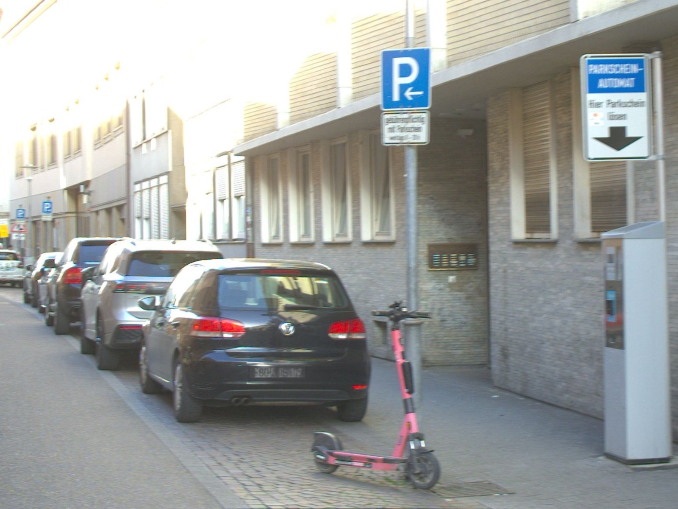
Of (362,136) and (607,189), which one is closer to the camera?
(607,189)

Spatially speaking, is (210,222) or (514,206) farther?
(210,222)

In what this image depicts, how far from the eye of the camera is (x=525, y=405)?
559 inches

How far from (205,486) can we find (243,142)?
18396 millimetres

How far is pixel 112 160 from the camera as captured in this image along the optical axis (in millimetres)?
50605

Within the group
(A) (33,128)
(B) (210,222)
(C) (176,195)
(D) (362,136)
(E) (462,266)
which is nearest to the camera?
(E) (462,266)

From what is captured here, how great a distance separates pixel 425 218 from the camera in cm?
1807

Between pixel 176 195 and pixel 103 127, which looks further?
pixel 103 127

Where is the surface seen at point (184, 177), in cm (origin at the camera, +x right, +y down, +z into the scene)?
(-369, -184, 3468)

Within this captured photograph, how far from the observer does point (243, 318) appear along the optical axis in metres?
12.6

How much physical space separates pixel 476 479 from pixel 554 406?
3.80 meters

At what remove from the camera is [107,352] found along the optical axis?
20.7 metres

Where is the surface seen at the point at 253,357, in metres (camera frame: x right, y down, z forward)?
(-0.74, 0.89, 12.55)

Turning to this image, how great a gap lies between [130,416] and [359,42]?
6616 millimetres

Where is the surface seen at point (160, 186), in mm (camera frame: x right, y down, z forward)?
(-4763, -1790, 38775)

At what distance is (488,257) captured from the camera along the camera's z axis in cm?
1789

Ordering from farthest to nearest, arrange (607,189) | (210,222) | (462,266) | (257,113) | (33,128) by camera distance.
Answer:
(33,128), (210,222), (257,113), (462,266), (607,189)

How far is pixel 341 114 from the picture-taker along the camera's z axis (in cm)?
1890

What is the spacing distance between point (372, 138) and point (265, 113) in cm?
501

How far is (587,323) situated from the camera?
1302 centimetres

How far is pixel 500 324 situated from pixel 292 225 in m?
6.58

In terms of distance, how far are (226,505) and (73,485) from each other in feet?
3.93

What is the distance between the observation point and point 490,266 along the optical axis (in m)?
17.9
